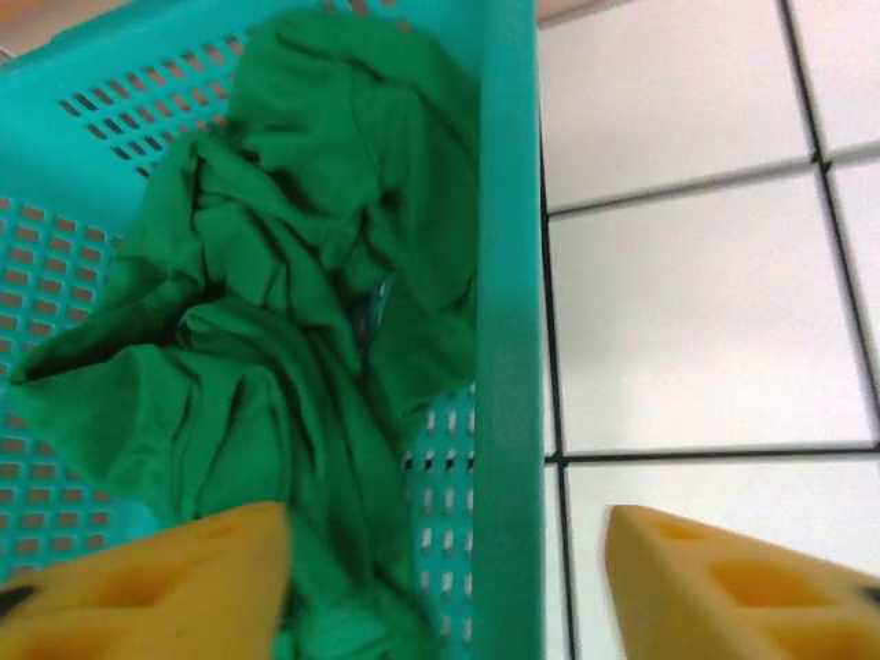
the teal basket at pixel (99, 102) distance to camera: 22.8 centimetres.
left or right from the jaws to the teal basket at pixel (99, 102): Left.
the teal basket at pixel (99, 102) vertical displacement from gripper boresight, wrist camera: 5.9 centimetres up.
